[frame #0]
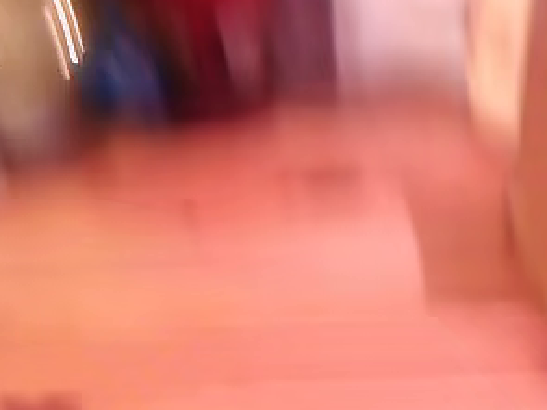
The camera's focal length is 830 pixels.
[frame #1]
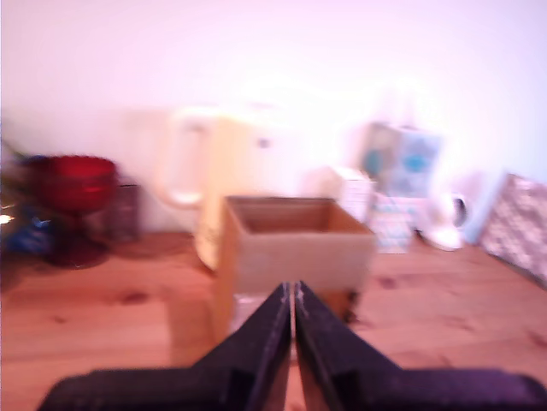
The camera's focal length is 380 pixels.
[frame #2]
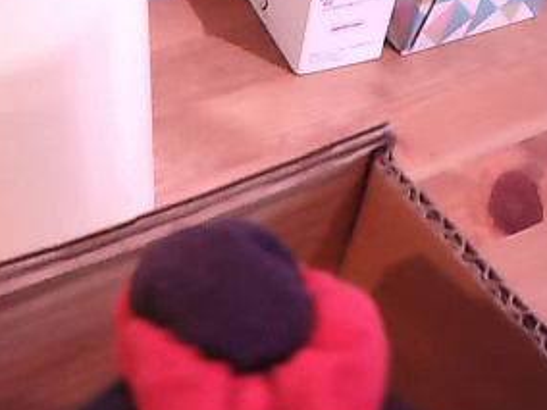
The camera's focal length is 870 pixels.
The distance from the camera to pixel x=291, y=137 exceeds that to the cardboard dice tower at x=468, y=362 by 25.0 cm.
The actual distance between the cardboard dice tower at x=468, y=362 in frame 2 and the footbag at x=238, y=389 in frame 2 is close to 12.8 cm.
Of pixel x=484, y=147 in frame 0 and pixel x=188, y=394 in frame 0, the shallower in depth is pixel x=188, y=394 in frame 0.
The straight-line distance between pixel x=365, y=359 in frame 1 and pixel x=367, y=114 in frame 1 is 67.3 cm.
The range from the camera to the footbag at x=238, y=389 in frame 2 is 9.3 cm.
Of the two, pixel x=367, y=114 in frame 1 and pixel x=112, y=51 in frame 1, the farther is pixel x=367, y=114 in frame 1.
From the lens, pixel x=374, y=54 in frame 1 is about 65.7 cm away.
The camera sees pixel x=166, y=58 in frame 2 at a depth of 48.9 cm.
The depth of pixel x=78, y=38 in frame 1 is 54.7 cm.
